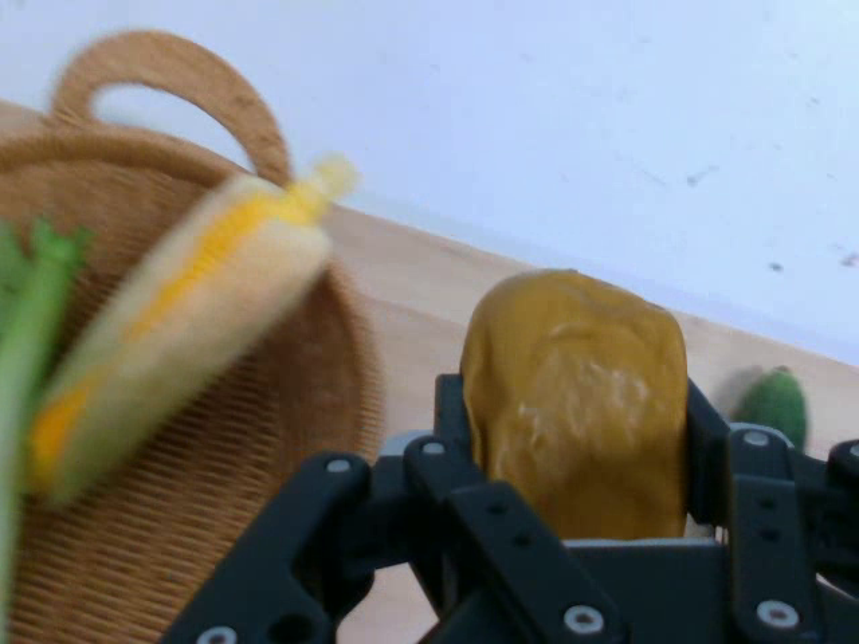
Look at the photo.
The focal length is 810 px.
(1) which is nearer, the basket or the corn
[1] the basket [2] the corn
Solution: [2]
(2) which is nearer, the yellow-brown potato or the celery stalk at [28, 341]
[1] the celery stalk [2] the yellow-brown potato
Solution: [2]
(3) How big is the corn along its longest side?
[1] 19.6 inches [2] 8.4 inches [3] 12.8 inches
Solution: [2]
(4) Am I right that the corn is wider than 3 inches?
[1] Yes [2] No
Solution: [2]
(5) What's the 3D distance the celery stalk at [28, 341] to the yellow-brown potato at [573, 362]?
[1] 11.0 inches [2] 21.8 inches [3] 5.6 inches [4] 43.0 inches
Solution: [1]
